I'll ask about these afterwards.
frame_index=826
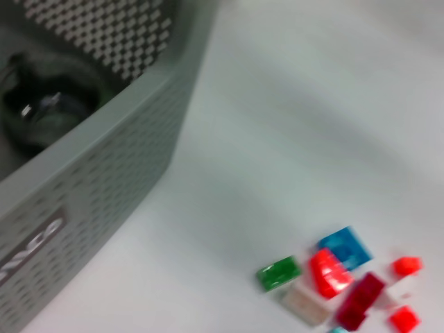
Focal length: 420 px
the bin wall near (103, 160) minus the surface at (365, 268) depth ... -14.0 centimetres
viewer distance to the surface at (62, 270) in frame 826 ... 24.7 centimetres
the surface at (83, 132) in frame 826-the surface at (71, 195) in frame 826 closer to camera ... the surface at (83, 132) in frame 826
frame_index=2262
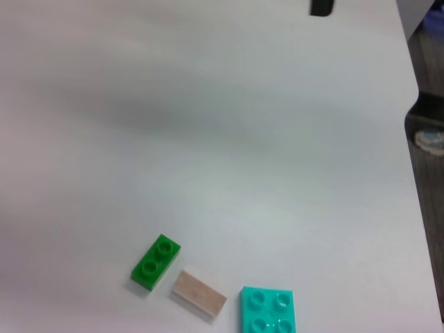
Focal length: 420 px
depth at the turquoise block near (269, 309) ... 24.9 centimetres
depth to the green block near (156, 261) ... 25.3 centimetres
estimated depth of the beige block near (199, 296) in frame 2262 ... 24.6 centimetres
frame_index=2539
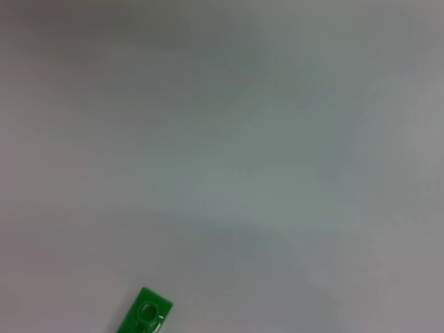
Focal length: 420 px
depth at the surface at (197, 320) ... 18.8 centimetres
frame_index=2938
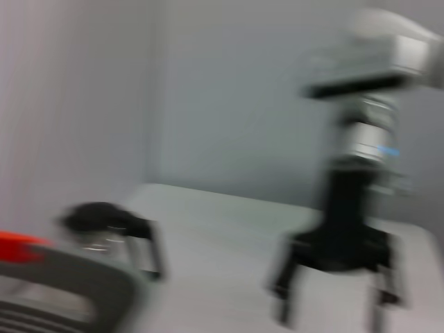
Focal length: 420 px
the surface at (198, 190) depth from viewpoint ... 89.0 centimetres
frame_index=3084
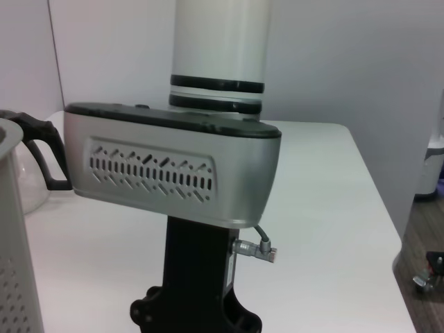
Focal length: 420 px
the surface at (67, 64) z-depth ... 84.3 centimetres
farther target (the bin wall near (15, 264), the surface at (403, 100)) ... the surface at (403, 100)
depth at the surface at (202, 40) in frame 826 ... 23.7 centimetres
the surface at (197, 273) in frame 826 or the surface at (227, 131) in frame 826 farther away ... the surface at (227, 131) in frame 826
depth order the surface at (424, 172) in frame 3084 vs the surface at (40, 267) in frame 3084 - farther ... the surface at (424, 172) in frame 3084
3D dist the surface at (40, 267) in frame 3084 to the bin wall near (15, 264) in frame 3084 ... 17.5 centimetres
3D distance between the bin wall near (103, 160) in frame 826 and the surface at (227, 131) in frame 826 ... 20.0 centimetres
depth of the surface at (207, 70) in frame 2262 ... 37.2 centimetres
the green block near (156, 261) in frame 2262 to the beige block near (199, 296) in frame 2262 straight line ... 3.3 centimetres
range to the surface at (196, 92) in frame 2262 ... 35.4 centimetres
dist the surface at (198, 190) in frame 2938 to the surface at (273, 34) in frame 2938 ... 34.4 centimetres
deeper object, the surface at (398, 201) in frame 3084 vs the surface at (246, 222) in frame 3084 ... the surface at (398, 201) in frame 3084
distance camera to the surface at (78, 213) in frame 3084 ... 52.6 centimetres
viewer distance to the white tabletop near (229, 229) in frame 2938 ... 74.5 centimetres
